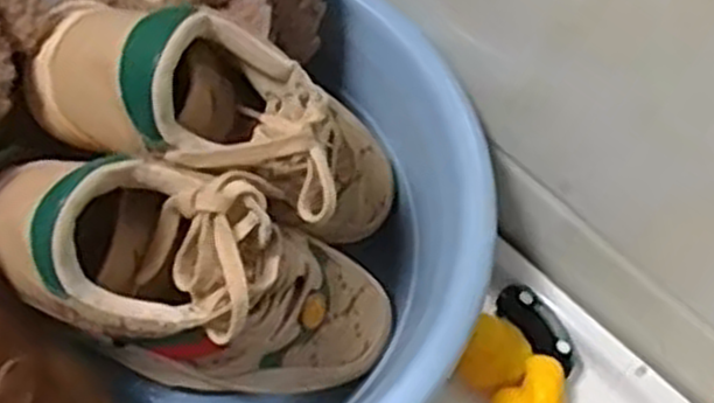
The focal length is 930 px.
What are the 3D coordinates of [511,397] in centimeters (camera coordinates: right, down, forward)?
(9.3, 11.9, 56.0)

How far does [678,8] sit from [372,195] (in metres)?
0.22

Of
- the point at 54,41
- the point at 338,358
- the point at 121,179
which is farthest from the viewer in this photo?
the point at 338,358

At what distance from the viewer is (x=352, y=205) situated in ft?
1.78

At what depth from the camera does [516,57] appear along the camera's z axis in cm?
50.0

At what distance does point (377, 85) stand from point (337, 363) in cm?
17.2

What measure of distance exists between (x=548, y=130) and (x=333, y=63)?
147 millimetres

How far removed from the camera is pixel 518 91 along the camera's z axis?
51.8 cm

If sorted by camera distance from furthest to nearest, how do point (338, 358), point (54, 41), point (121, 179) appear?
point (338, 358) > point (54, 41) > point (121, 179)

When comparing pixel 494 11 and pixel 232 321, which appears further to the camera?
pixel 494 11

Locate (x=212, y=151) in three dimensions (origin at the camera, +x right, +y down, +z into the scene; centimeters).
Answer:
(-6.3, -2.2, 40.7)

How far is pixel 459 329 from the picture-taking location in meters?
0.47

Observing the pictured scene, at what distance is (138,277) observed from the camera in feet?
1.43

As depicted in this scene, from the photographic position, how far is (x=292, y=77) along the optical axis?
435 mm

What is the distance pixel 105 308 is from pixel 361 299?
6.67 inches

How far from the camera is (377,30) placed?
0.55m

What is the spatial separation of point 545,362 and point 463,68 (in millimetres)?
182

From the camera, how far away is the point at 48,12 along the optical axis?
0.45 metres

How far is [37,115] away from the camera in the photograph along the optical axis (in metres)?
0.45

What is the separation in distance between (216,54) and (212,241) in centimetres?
10.1

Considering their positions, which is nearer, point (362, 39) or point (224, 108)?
point (224, 108)

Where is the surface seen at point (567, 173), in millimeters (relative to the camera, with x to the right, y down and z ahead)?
(122, -16, 535)

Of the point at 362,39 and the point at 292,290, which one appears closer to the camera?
the point at 292,290
